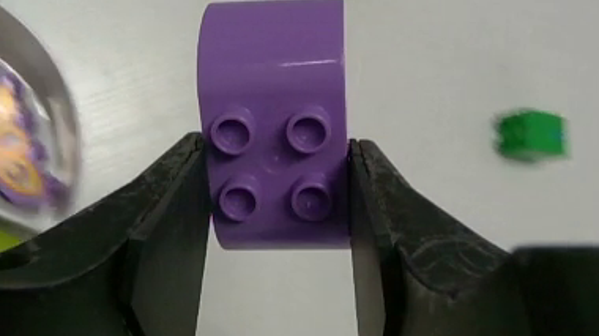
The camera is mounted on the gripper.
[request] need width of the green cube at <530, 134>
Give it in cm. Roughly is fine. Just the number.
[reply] 5
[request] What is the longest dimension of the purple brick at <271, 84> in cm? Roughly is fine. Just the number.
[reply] 6
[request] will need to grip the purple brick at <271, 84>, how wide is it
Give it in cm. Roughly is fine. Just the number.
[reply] 3
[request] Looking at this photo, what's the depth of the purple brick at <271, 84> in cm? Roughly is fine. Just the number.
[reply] 13
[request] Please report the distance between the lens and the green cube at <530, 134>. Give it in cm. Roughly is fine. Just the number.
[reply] 45
